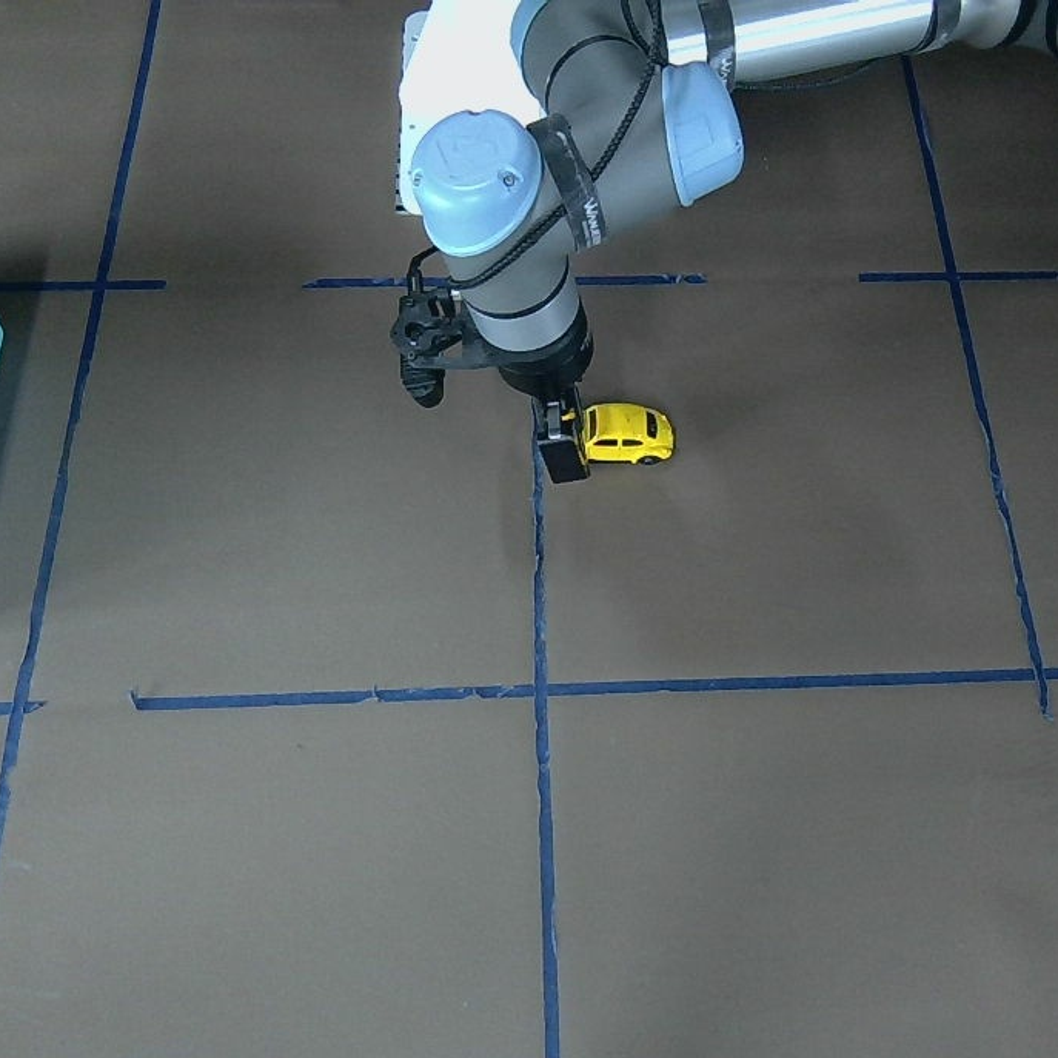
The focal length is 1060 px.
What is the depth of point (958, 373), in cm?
97.4
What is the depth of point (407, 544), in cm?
88.3
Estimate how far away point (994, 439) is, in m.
0.947
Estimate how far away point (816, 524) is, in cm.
90.5
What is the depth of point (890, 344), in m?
0.984
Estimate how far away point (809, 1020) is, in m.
0.746
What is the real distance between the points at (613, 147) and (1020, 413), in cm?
51.3
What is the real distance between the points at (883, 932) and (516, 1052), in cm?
27.5
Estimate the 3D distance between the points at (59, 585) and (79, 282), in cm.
30.3
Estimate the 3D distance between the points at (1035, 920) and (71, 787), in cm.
71.6
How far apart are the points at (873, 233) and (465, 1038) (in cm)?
80.0
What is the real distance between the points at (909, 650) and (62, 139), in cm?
92.8
